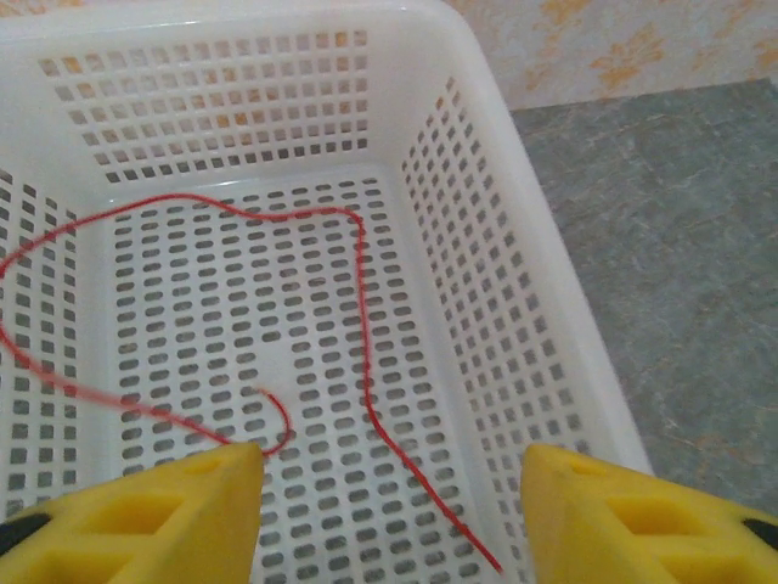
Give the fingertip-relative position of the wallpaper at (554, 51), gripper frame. right by 111 millimeters / up by 77 millimeters / forward by 296 millimeters
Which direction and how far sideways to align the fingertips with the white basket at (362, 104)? left by 20 millimeters
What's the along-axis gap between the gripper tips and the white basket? about 245 millimeters
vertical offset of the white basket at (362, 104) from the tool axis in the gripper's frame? up by 46 millimeters
